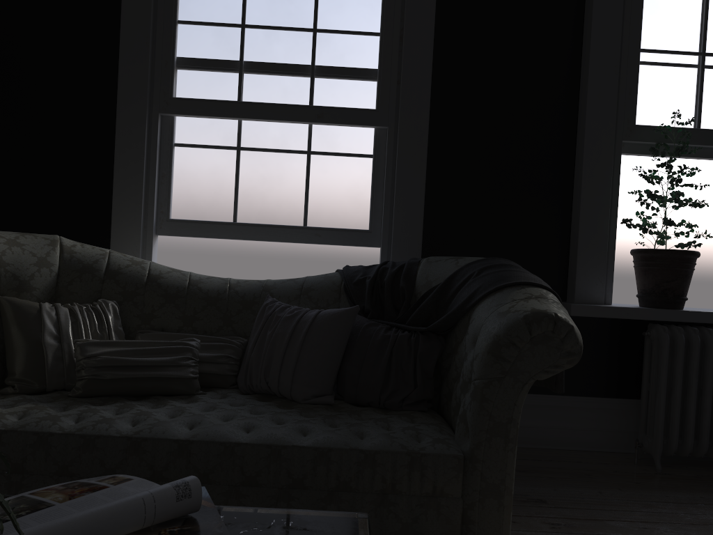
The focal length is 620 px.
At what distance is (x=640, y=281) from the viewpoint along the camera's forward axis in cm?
365

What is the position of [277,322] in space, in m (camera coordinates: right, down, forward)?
(-0.36, 0.20, 2.85)

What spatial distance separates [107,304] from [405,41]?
223cm

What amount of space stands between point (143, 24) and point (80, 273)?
1574 millimetres

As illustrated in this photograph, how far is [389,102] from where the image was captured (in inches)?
145

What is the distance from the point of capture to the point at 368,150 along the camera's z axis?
3.77m

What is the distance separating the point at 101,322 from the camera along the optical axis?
9.46 feet

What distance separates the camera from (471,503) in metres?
2.17

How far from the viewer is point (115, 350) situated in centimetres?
264

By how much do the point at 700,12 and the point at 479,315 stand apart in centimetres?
267

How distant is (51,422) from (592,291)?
2.94 meters

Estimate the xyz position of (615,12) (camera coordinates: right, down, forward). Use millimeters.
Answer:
(1537, -1585, 3658)

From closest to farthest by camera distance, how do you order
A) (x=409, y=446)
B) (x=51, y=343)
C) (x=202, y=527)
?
(x=202, y=527)
(x=409, y=446)
(x=51, y=343)

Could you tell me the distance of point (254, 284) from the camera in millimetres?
3245

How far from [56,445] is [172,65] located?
7.81 ft

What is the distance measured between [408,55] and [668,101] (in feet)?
5.24

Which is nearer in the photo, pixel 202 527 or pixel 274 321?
pixel 202 527

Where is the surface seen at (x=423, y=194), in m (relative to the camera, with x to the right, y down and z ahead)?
(0.40, -0.51, 3.67)

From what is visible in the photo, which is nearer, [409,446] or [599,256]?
[409,446]

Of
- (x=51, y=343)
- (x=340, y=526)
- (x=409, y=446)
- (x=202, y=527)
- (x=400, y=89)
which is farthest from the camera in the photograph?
(x=400, y=89)

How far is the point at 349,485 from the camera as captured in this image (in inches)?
85.3

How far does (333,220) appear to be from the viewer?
3771mm

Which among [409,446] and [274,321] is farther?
[274,321]
